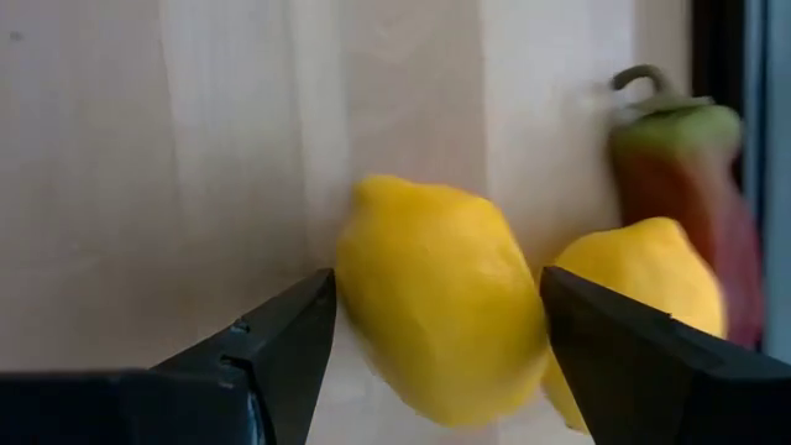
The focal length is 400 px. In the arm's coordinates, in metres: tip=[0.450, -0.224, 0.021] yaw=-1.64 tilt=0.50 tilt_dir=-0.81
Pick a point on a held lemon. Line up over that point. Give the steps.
Held lemon: at (439, 310)
Spot straight below the gripper: (433, 289)
Gap right in the image: about -0.009 m
Gap up in the image: about 0.000 m
Image right, in the arm's axes = (cos(yaw), sin(yaw)) = (cos(-1.64), sin(-1.64)) = (-0.069, -0.998)
Image up, in the arm's axes = (-sin(yaw), cos(yaw)) = (0.998, -0.069)
Move = gap right * image right + gap up * image up = -0.009 * (-0.069, -0.998) + 0.000 * (0.998, -0.069) = (0.001, 0.009) m
Goal = tip + move = (0.450, -0.224) + (0.001, 0.009) = (0.451, -0.215) m
Distance to move = sqrt(0.001^2 + 0.009^2) = 0.009 m
Lined up already (within 0.02 m)? 0.009 < 0.02, so yes
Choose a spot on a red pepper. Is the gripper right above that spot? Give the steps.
Red pepper: at (680, 174)
Spot straight below the gripper: (433, 289)
Gap right in the image: about 0.087 m
Gap up in the image: about 0.035 m
Image right, in the arm's axes = (cos(yaw), sin(yaw)) = (cos(-1.64), sin(-1.64)) = (-0.069, -0.998)
Image up, in the arm's axes = (-sin(yaw), cos(yaw)) = (0.998, -0.069)
Move = gap right * image right + gap up * image up = 0.087 * (-0.069, -0.998) + 0.035 * (0.998, -0.069) = (0.029, -0.089) m
Goal = tip + move = (0.450, -0.224) + (0.029, -0.089) = (0.479, -0.313) m
Distance to move = sqrt(0.029^2 + (-0.089)^2) = 0.094 m
Lined up (within 0.02 m)? 0.094 >= 0.02, so no
